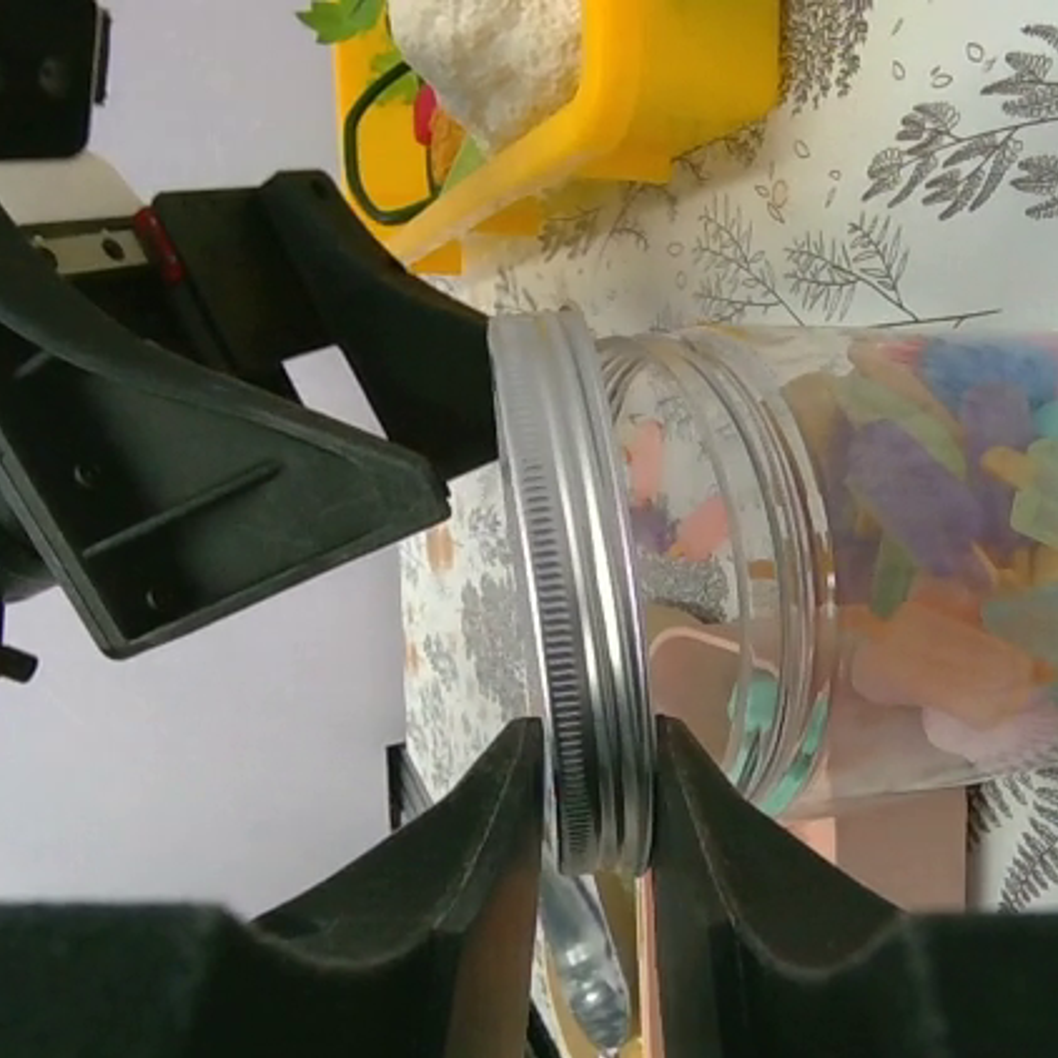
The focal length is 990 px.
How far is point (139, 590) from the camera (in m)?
0.213
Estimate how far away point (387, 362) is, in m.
0.288
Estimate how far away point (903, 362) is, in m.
0.155
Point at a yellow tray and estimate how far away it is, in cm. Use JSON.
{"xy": [675, 73], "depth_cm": 24.9}
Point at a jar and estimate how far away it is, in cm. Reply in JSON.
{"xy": [903, 562], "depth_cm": 14.2}
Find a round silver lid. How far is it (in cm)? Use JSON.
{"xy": [560, 450], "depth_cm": 12.5}
